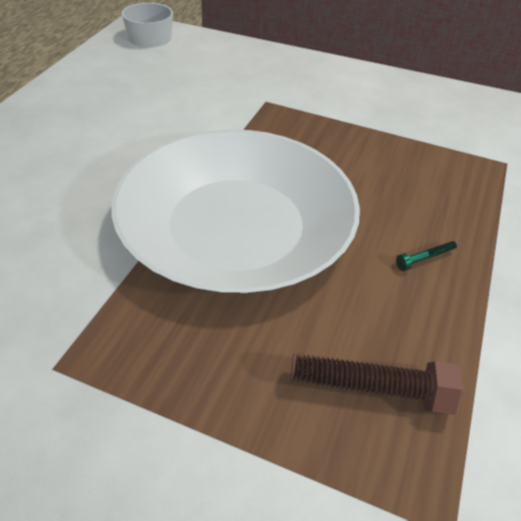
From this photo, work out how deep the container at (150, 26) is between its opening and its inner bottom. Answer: 1 in
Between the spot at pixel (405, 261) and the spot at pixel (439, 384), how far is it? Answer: 4 in
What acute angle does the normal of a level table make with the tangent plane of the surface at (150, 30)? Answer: 7 deg
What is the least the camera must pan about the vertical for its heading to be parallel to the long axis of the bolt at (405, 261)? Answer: 62 deg
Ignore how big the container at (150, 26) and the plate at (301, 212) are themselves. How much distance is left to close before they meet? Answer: 8 in
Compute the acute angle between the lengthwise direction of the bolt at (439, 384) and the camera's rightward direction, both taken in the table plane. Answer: 8 deg
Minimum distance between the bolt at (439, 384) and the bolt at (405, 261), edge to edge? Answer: 3 in
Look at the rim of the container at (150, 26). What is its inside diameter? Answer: 2 in
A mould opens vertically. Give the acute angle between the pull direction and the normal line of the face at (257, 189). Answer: 0 deg
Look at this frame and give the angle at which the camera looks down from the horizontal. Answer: 47 deg
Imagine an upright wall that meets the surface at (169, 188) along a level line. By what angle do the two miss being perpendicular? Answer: 28 deg
